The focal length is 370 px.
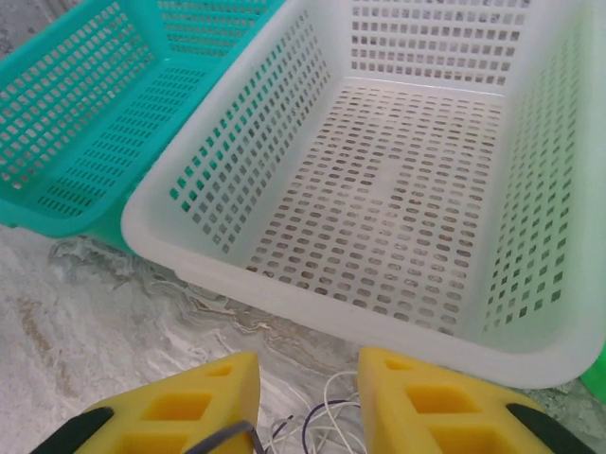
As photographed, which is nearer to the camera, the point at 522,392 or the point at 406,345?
the point at 406,345

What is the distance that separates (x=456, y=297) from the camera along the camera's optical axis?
0.274m

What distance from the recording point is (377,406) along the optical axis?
72 mm

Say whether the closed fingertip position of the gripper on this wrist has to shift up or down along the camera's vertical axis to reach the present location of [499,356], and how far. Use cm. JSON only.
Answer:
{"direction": "down", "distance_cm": 1.9}

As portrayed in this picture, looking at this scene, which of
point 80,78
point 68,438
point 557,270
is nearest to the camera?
point 68,438

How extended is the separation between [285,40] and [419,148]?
16.4cm

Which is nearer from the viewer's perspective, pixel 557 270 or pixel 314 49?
pixel 557 270

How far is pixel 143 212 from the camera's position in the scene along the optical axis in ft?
0.764

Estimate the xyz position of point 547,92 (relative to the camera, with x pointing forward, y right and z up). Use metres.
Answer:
(0.296, 0.197, 0.109)

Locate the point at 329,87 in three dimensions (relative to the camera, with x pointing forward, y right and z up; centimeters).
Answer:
(41.7, 2.9, 15.9)

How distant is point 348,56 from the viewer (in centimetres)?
41.6

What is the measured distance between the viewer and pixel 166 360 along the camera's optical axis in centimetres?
28.5

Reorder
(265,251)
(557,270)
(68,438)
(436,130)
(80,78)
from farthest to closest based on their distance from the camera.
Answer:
(80,78) > (436,130) > (265,251) > (557,270) > (68,438)

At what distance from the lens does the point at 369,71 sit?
41.8 centimetres

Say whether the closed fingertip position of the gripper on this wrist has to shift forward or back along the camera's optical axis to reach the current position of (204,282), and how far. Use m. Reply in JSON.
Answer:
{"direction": "forward", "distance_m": 0.106}

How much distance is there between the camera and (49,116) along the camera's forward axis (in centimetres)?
41.6

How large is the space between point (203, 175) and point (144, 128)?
0.219m

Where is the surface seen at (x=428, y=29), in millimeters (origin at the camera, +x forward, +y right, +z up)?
(367, 124, 198)

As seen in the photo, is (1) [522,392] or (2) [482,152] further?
(2) [482,152]

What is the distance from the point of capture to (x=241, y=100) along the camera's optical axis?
30.9 centimetres

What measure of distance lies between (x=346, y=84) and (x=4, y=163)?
1.248ft

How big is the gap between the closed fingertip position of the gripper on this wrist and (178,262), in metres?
0.135

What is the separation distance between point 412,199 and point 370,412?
0.266 m

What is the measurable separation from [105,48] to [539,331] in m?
0.531

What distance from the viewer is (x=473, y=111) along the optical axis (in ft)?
1.220

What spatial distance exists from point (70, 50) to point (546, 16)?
1.614ft

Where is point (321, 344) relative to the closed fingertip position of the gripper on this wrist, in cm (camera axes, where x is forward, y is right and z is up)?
(18.0, 1.2, -5.1)
